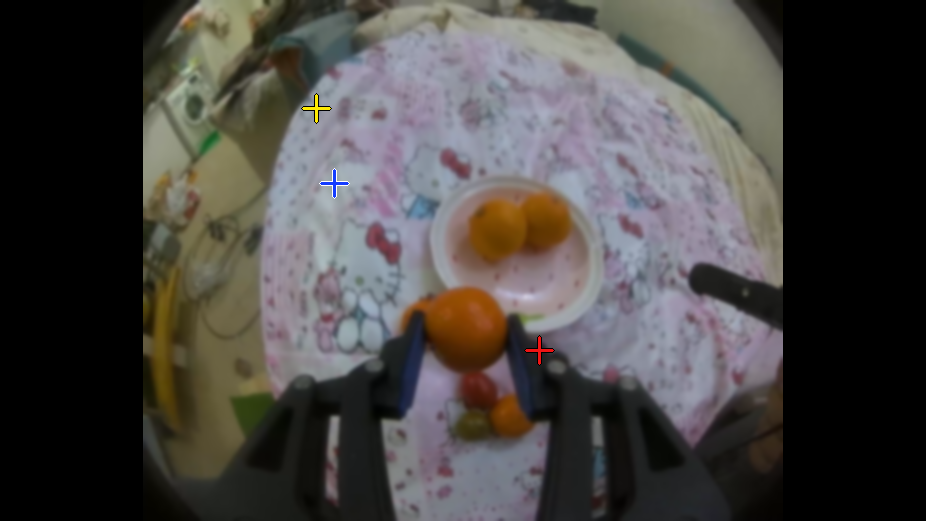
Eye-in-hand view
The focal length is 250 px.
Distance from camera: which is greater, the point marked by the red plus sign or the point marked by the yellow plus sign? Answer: point marked by the yellow plus sign
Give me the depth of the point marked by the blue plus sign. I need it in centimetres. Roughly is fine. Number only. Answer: 27
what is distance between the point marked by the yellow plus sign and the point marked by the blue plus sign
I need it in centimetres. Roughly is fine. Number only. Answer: 15
